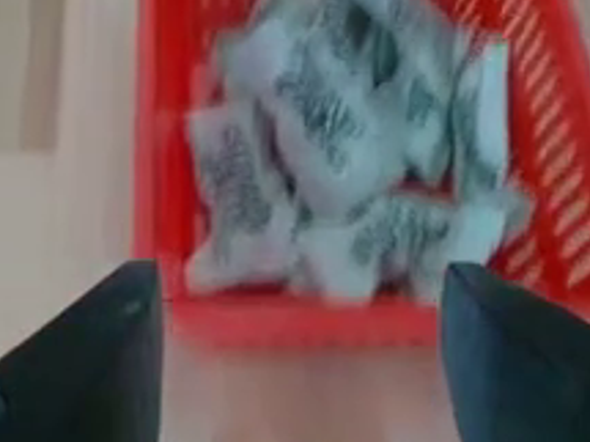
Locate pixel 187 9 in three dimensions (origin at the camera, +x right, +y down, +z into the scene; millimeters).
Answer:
(-35, -69, 282)

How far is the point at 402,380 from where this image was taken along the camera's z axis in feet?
0.794

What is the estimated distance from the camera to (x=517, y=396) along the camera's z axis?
0.087 metres

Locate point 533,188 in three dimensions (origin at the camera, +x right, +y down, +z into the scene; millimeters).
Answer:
(63, -9, 242)

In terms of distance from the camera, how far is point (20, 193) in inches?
9.86

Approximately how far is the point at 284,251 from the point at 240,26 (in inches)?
3.46

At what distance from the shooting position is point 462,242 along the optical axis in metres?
0.231

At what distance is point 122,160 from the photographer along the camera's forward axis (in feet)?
0.854

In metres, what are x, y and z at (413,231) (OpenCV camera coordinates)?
(0.029, 0.002, 0.230)

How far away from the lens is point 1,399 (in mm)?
69

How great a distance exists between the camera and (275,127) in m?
0.243

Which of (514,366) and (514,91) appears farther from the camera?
(514,91)

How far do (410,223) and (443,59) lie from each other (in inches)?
2.50

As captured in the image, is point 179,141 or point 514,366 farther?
point 179,141

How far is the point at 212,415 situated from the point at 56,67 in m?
0.119

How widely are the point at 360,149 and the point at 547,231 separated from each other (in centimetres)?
5.3

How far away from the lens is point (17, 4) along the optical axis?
0.281 metres

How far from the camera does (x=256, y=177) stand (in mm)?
244

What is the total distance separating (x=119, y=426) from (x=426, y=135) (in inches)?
7.76

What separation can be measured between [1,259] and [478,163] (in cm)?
13.5
